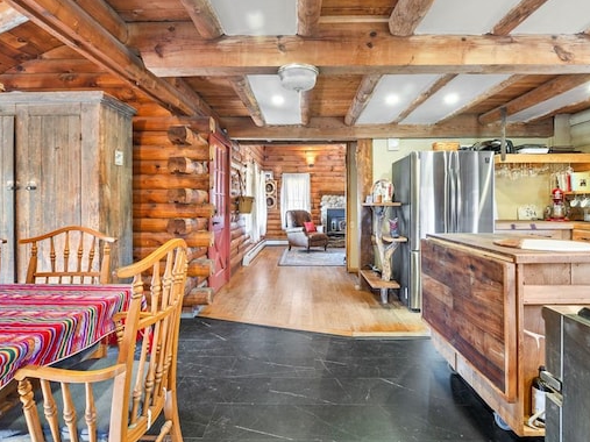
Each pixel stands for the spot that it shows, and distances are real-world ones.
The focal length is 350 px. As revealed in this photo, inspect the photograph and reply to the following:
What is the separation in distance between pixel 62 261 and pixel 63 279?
6.3 inches

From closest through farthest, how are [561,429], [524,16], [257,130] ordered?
[561,429] → [524,16] → [257,130]

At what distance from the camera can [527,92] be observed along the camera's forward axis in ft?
12.5

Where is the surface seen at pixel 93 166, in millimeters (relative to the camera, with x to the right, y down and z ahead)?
(-1607, -431, 2809)

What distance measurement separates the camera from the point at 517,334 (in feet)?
4.82

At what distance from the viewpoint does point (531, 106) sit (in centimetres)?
383

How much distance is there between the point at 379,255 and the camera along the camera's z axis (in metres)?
4.44

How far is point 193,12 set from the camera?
2030mm

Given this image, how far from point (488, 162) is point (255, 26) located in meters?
2.81

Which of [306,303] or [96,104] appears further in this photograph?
[306,303]

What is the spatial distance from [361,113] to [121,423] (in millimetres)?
3883

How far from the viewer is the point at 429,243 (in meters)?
2.44

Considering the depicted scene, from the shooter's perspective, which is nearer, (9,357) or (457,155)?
(9,357)

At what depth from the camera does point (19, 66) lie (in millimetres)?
3487

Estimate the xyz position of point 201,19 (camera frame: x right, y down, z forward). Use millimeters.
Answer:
(-554, -1203, 2112)

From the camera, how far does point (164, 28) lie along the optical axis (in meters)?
2.43

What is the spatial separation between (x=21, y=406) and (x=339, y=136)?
4382mm

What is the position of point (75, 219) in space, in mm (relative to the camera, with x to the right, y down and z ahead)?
(-1767, -13, 2819)

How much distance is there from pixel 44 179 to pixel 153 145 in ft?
3.57

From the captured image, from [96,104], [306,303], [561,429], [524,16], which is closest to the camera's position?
[561,429]

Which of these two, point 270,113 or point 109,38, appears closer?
point 109,38

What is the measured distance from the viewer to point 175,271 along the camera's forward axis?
1.25 meters

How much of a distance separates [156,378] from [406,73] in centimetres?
245
